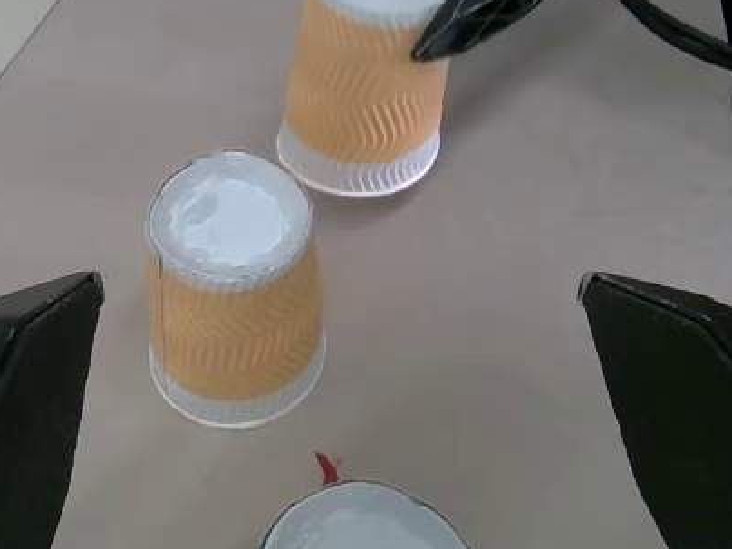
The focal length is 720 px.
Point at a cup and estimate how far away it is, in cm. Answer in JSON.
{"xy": [361, 118], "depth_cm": 28.8}
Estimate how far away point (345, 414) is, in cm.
26.8
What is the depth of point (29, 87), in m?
0.382
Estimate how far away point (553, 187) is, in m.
0.339
